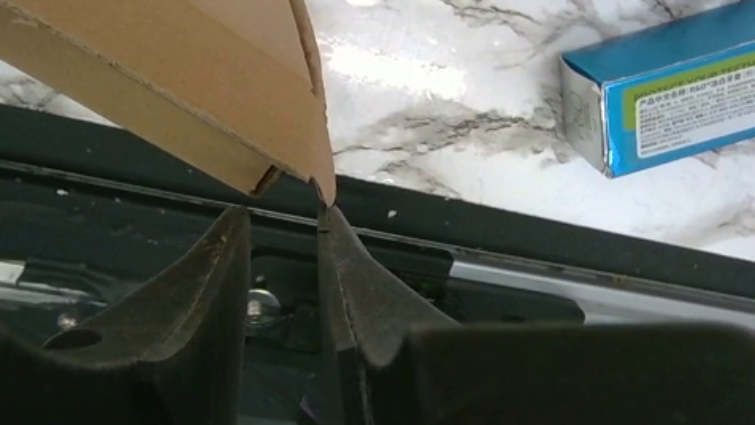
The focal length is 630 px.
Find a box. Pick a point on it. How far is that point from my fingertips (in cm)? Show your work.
Where the fingertips would meet: at (283, 223), depth ~ 14.9 cm
Box: at (697, 83), depth ~ 26.6 cm
Forward = object depth - fingertip depth = 26.6 - 14.9 = 11.7 cm
Right of the fingertips ~ 17.4 cm
Down from the fingertips ~ -4.5 cm
Distance = sqrt(forward**2 + right**2 + down**2) = sqrt(11.7**2 + 17.4**2 + (-4.5)**2) = 21.4 cm
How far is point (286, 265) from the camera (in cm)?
32.5
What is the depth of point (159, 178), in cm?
30.7
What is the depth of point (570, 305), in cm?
36.2
